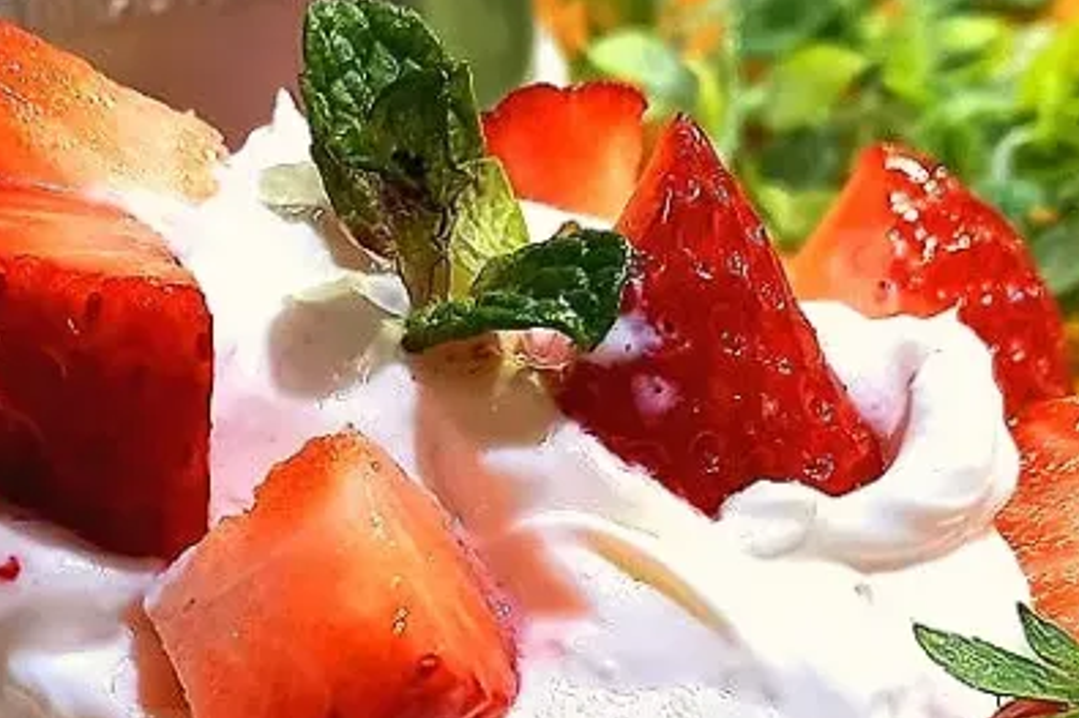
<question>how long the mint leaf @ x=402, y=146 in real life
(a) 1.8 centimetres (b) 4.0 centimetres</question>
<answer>(a)</answer>
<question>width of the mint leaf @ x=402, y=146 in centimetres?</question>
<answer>1.0 centimetres</answer>
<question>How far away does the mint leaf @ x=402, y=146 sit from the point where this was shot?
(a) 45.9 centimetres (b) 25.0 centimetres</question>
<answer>(b)</answer>
